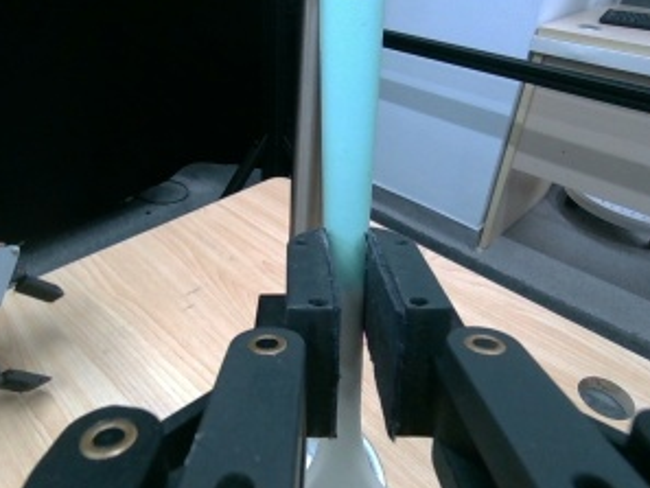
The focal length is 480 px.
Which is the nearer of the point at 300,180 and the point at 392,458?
the point at 300,180

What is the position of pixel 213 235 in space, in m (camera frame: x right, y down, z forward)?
(-0.155, -0.012, 0.651)

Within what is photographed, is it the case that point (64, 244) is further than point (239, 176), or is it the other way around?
point (239, 176)

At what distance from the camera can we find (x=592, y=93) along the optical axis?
3.270 feet

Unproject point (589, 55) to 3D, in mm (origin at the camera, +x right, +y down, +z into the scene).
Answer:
(665, -474, 1211)

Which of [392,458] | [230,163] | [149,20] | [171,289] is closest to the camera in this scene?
[392,458]

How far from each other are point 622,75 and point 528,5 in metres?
0.30

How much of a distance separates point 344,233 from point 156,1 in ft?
5.22

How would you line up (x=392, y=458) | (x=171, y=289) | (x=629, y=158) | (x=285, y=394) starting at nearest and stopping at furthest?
(x=285, y=394), (x=392, y=458), (x=171, y=289), (x=629, y=158)

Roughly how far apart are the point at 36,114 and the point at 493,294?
129.5cm

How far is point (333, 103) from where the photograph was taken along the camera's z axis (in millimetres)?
86

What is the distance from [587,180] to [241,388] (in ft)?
5.10

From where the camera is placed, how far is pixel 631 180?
1.32 m

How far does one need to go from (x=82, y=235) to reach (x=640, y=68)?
1650mm

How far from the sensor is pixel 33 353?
0.47 m

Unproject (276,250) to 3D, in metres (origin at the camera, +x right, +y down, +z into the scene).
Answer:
(-0.065, 0.009, 0.634)

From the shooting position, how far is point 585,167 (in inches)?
54.51

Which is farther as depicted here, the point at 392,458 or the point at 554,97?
the point at 554,97

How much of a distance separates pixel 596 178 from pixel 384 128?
72.0 cm

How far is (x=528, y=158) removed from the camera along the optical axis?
4.872ft

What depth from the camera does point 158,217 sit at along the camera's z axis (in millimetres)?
1654

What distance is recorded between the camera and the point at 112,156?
1528mm

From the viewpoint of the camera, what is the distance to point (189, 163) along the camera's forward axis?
179.4 centimetres
